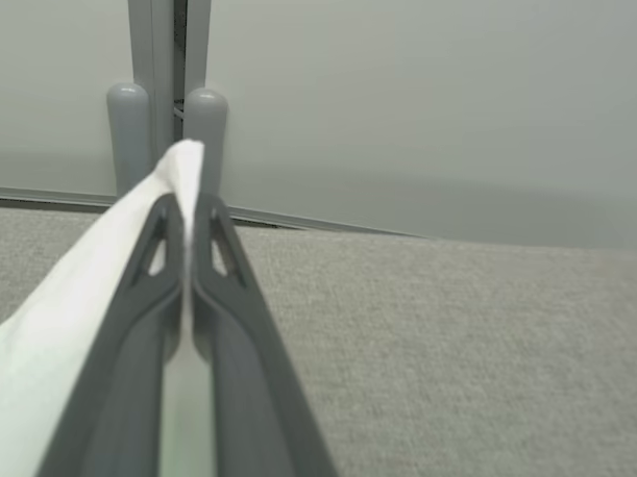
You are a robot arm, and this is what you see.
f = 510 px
How far away from the viewer does the point at (37, 21) sit?
[A] 19 cm [B] 36 cm
Answer: [B] 36 cm
Does the camera see the point at (511, 469) from a shorter distance than the point at (2, 190)?
[A] Yes [B] No
Answer: [A] Yes
Let me know how far beyond the point at (452, 440) the point at (592, 220) sits along the viewing direction.
[A] 41 cm [B] 173 cm [C] 357 cm [D] 84 cm
Answer: [A] 41 cm
As seen in the photo, which lies farther from the camera: the point at (550, 91) or the point at (520, 181)?
[A] the point at (550, 91) [B] the point at (520, 181)
Answer: [B] the point at (520, 181)
Can you measure the point at (550, 91) to the point at (452, 440)?
[A] 68 cm [B] 11 cm [C] 37 cm [D] 20 cm
Answer: [C] 37 cm
